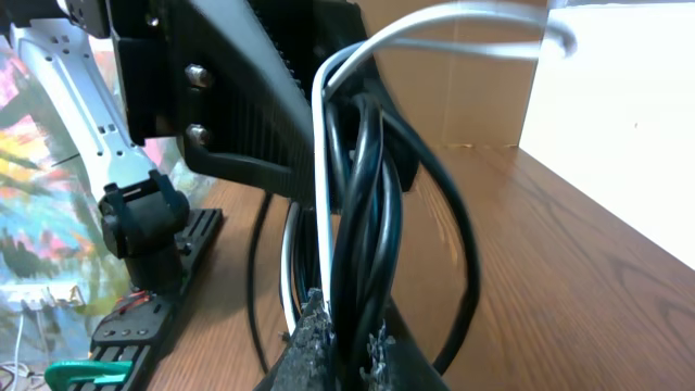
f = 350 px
Has the point at (588,124) got more than 12 inches of space between it and the camera? True or false?
Answer:
True.
At what distance from the camera does the point at (427,205) appear?
Answer:
It's about 27.5 inches away.
Depth of the point at (328,156) from the viewer?
Answer:
Depth: 3.5 inches.
